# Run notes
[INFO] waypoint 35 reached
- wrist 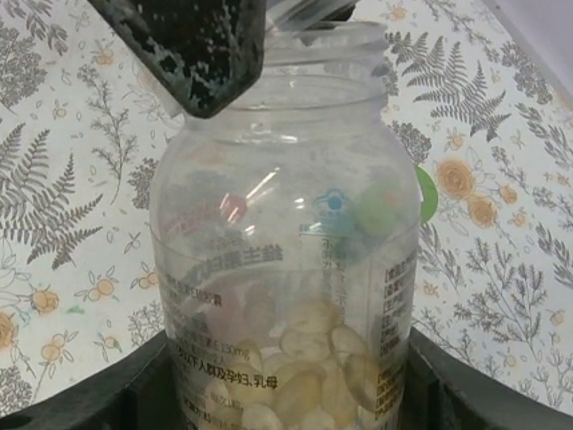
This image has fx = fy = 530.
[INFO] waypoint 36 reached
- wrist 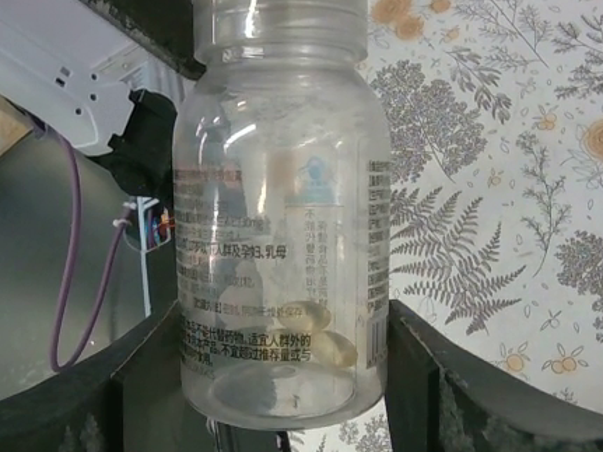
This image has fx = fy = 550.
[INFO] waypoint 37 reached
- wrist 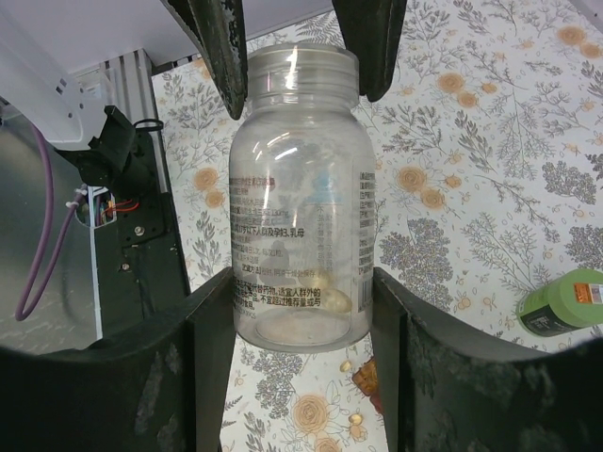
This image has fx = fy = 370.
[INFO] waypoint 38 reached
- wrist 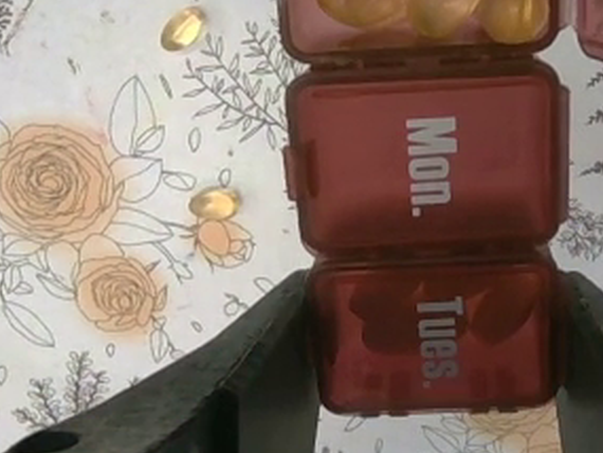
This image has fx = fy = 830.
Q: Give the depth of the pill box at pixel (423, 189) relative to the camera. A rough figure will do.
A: About 12 cm.
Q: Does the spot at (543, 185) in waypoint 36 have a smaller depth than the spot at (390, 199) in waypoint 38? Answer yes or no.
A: No.
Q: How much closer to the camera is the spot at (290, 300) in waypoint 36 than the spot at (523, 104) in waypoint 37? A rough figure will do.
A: 42 cm.
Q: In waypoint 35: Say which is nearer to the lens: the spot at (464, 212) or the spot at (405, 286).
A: The spot at (405, 286).
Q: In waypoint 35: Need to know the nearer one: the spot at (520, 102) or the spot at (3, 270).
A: The spot at (3, 270).
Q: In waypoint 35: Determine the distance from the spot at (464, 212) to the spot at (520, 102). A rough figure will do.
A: About 16 cm.
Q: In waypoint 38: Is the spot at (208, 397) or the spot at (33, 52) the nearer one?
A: The spot at (208, 397).
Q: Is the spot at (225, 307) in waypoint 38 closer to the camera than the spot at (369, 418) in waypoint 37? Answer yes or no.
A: Yes.
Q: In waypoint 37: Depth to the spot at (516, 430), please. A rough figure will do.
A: About 5 cm.
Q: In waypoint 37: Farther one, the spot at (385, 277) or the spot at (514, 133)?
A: The spot at (514, 133).
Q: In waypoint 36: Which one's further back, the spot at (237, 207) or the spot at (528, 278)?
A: The spot at (528, 278).
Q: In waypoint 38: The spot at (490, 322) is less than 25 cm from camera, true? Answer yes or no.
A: Yes.
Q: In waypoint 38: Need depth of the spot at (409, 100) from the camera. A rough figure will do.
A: About 11 cm.
